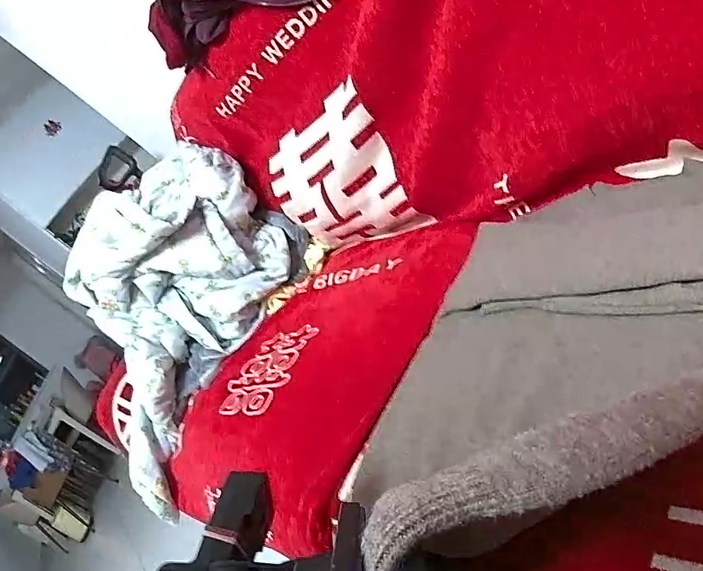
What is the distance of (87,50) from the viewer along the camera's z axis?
4.703ft

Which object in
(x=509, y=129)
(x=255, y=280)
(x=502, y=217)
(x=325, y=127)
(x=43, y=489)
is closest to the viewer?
(x=509, y=129)

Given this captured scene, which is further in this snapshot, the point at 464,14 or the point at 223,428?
the point at 223,428

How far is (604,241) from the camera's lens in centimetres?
41.9

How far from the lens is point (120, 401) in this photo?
102.4cm

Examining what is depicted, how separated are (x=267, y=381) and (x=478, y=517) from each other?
0.666 metres

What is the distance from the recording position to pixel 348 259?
88.9 cm

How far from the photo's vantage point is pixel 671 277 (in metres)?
0.301

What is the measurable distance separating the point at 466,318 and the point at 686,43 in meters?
0.372

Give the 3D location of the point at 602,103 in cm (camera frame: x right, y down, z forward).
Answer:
(25.6, -20.8, 43.6)

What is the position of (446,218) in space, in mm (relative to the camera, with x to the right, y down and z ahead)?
(148, -110, 754)

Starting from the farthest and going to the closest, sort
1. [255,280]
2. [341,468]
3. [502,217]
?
[255,280] → [502,217] → [341,468]

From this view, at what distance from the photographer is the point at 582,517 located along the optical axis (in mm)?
235

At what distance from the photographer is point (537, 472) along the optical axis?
0.096 metres

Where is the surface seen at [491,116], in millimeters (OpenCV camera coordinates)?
(170, -222, 566)

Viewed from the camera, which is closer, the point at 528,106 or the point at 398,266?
the point at 528,106

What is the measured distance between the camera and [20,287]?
4.582 meters

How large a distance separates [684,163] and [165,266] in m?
0.882

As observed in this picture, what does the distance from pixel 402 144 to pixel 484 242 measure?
0.227 metres

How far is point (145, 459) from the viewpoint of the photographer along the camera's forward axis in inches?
34.79

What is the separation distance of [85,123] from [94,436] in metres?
2.372

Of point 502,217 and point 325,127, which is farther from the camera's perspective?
point 325,127

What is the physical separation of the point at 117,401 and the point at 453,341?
0.906 meters
